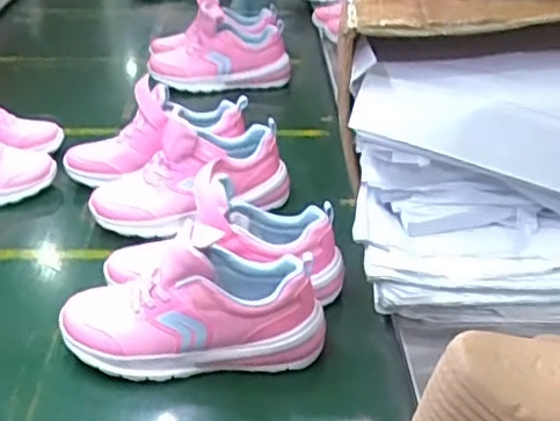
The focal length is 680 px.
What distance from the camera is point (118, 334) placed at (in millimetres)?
679

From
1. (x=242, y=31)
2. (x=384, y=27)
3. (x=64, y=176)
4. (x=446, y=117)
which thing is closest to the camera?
(x=384, y=27)

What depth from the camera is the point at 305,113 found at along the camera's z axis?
4.055 feet

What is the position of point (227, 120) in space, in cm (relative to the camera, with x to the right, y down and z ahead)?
(-7.1, -12.4, 93.7)

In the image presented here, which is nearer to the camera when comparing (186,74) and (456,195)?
(456,195)

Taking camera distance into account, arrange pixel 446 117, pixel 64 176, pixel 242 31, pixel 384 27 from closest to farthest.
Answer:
pixel 384 27 → pixel 446 117 → pixel 64 176 → pixel 242 31

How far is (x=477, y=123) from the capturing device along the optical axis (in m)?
0.725

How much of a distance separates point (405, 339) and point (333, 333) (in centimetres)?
8.5

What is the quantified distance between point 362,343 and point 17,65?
97.8 centimetres

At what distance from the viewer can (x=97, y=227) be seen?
87.0cm

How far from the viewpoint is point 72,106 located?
1419 mm

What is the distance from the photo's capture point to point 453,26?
2.152 ft

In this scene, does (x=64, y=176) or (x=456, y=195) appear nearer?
(x=456, y=195)

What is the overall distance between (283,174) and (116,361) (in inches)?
13.92

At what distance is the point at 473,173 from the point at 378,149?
0.356 ft

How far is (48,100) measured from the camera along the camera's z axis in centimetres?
141.4

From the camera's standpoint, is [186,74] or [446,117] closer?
[446,117]

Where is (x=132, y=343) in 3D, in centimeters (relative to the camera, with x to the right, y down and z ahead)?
(-14.6, 13.3, 67.8)

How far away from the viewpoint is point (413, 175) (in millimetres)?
734

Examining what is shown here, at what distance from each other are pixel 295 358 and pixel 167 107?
41.3 centimetres

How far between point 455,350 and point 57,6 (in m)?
1.466

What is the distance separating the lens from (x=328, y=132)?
1151mm

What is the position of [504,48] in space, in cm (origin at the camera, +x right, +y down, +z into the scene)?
(23.8, -17.2, 71.1)
